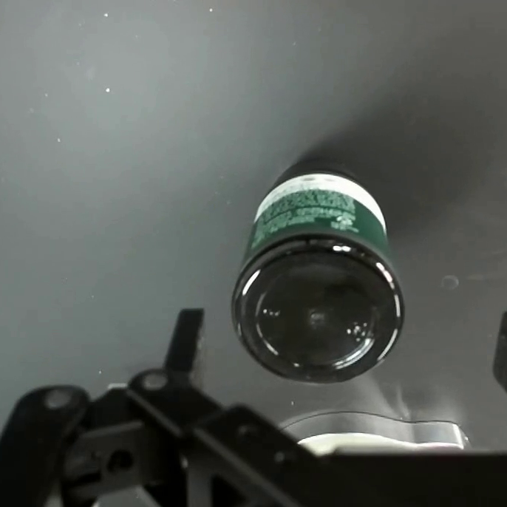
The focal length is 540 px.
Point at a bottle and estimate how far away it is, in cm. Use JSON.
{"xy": [318, 305], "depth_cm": 19.0}
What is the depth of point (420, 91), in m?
0.274
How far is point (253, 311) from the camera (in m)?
0.192
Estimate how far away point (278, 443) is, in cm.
8.9
